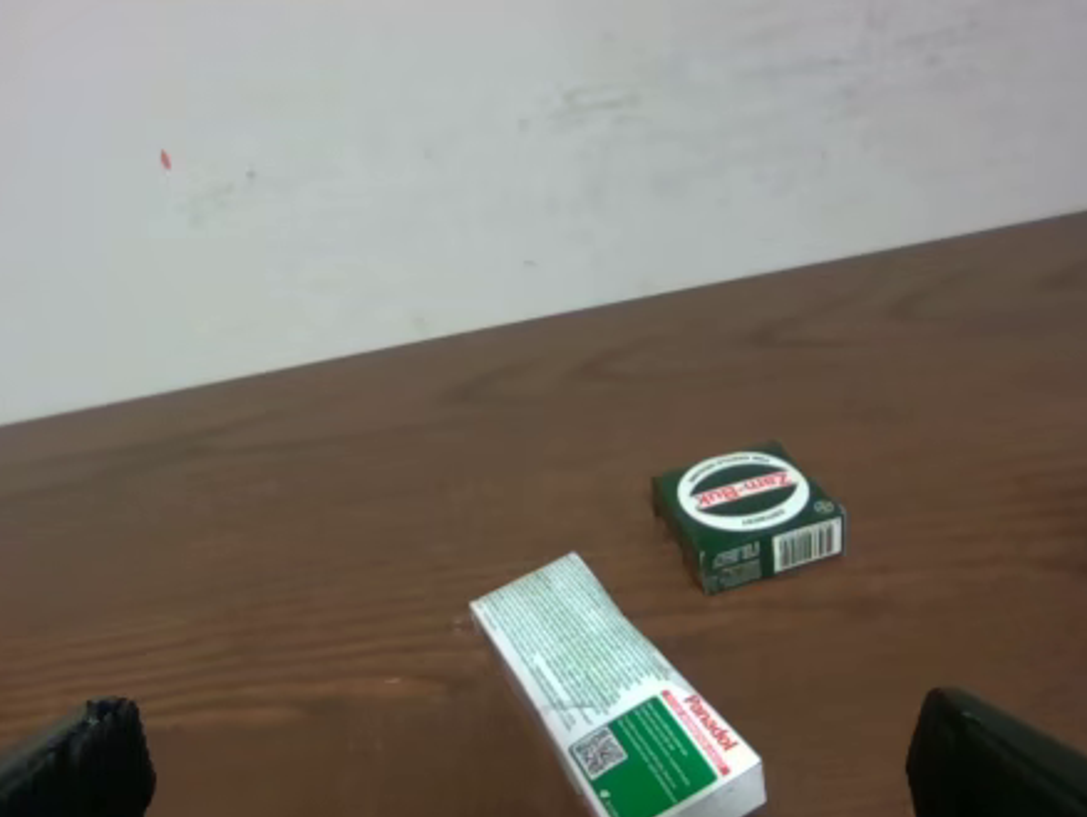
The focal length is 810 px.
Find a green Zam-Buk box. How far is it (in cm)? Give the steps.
Position in the image: (755, 520)
Edge pixels: (675, 538), (822, 491)
Apparent span = √((822 - 675)² + (538 - 491)²) = 154 px
True span ≈ 6.5 cm
Depth = focal length × true span / apparent span = 810 × 6.5 / 154 = 34.2 cm
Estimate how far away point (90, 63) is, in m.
0.51
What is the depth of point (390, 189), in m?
0.56
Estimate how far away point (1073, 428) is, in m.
0.38
